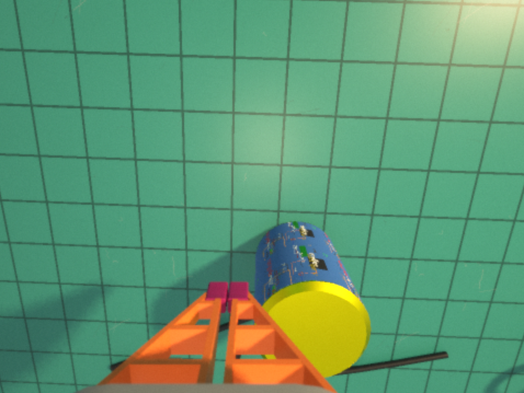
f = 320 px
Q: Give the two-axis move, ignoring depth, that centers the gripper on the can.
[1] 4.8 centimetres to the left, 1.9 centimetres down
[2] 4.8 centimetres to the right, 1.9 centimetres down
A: 2
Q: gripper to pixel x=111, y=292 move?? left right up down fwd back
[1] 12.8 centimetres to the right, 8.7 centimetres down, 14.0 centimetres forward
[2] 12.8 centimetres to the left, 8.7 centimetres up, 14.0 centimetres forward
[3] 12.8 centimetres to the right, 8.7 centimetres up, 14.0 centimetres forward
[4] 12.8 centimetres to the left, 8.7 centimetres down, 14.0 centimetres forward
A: 4
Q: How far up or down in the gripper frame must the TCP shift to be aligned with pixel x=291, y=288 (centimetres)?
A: 1.5 centimetres down
